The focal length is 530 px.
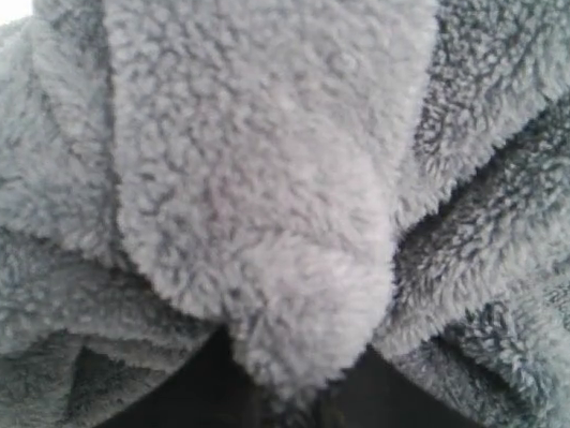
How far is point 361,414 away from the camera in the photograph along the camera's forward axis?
66mm

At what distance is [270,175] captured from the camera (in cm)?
8.0

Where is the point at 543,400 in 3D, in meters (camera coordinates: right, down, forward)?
(0.056, 0.040, 0.117)

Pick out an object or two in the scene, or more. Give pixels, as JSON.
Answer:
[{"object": "towel", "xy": [259, 179]}]

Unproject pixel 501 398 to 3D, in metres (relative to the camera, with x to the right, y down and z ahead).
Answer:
(0.048, 0.041, 0.120)

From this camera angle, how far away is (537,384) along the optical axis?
11.7 centimetres

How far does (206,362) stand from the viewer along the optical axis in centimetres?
8.1

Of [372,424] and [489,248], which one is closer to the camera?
[372,424]

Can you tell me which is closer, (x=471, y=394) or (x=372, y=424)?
(x=372, y=424)

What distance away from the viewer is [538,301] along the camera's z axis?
0.386ft

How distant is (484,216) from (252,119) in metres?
0.050

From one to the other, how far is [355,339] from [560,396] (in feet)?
0.212

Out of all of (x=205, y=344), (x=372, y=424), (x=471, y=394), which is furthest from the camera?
(x=471, y=394)

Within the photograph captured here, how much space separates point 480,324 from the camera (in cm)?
11.7

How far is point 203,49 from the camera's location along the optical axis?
77 millimetres

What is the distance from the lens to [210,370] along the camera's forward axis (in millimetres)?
78

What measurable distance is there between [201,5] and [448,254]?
0.064 metres
